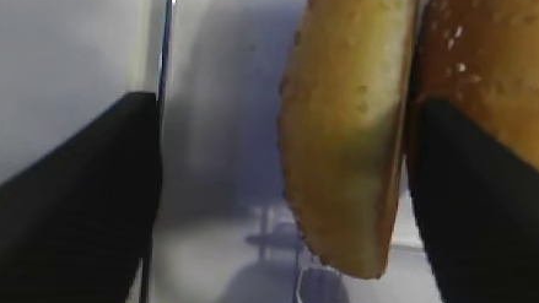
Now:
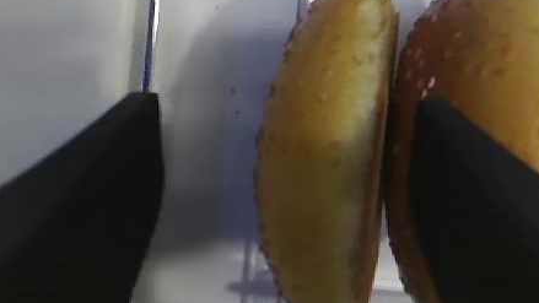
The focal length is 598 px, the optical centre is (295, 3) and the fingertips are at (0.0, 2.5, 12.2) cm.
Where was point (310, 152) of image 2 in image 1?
[336, 97]
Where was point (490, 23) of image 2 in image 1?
out of view
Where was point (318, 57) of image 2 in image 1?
[344, 2]
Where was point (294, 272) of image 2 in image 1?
[317, 216]
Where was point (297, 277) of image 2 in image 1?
[320, 222]
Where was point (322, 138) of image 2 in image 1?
[348, 83]
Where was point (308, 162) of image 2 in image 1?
[334, 107]
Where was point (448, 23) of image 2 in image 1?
out of view
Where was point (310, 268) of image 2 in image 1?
[333, 209]
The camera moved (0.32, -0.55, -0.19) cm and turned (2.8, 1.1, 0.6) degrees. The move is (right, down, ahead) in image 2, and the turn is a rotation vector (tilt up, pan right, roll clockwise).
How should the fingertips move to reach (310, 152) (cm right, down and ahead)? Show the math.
Match in image 1: (336, 97)
Lens distortion: small
Without the rotation = (336, 97) rotated by (-2.8, -1.1, -0.6) degrees = (326, 127)
Parallax in y = 127 − 152 = -25 px
Pixels from centre = 127 − 3 = 124 px
Depth = (focal length × move down − pixels from centre × move ahead) ÷ parallax = (598 × (-0.55) − 124 × (-0.19)) ÷ (-25) = (-328.9 − (-23.56)) ÷ (-25) = -305.34 ÷ (-25) = 12.2 cm
Right of the camera = (x − centre x) × depth ÷ focal length = (310 − 295) × 12.2 ÷ 598 = 0.3 cm
Down from the camera = (y − centre y) × depth ÷ focal length = (152 − 3) × 12.2 ÷ 598 = 3.0 cm
From the fingertips = (right, down, depth) − fingertips = (0.3, 3.0, 12.2) − (0.0, 2.5, 12.2) = (0.3, 0.5, 0.0) cm
Between the fingers? yes
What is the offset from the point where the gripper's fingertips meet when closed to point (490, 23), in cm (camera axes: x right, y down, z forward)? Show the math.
Match in image 1: out of view, so can't triangulate
Depth ≈ 13.4 cm
Right of the camera = (x − centre x) × depth ÷ focal length = (490 − 295) × 13.4 ÷ 598 = 4.4 cm
Down from the camera = (y − centre y) × depth ÷ focal length = (23 − 3) × 13.4 ÷ 598 = 0.4 cm
From the fingertips = (right, down, depth) − fingertips = (4.4, 0.4, 13.4) − (0.0, 2.5, 12.2) = (4.4, -2.1, 1.2) cm
Between the fingers? no
